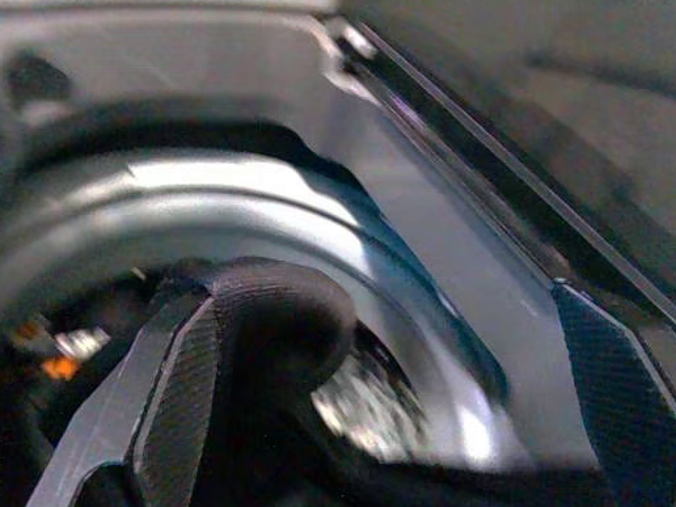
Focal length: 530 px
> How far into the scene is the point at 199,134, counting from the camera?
443 mm
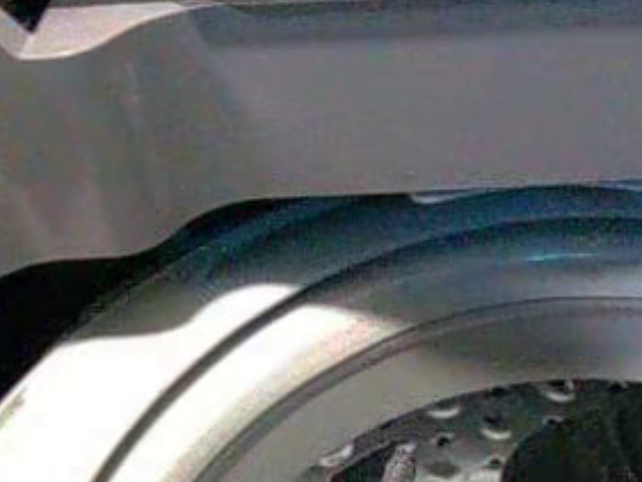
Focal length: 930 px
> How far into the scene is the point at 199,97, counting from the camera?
292 mm
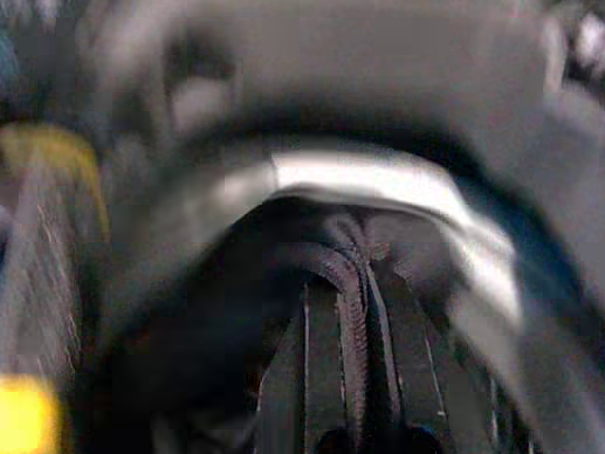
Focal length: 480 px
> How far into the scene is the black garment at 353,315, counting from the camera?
84 mm
